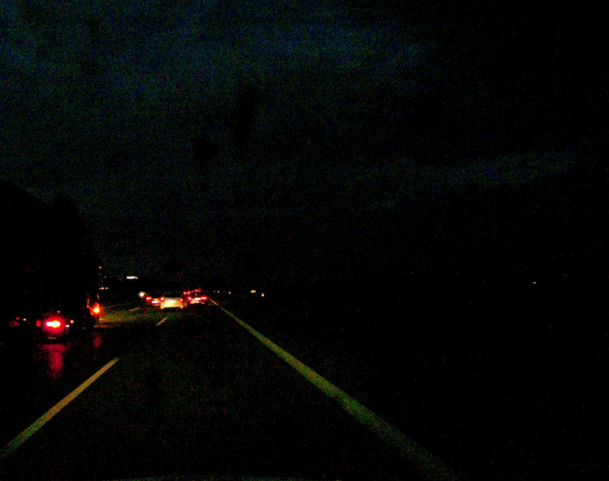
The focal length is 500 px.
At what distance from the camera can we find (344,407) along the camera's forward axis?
6333mm

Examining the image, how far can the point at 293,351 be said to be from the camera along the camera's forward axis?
39.4 ft

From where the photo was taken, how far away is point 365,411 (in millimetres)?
6276

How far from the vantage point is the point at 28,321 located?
12414mm

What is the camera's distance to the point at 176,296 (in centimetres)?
3369

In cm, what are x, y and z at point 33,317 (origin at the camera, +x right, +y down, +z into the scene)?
(-763, 210, 1271)

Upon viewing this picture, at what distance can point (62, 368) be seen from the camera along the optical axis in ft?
28.8

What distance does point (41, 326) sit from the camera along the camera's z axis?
1250 centimetres

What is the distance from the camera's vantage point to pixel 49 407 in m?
5.71

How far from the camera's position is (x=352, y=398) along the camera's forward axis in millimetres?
6854
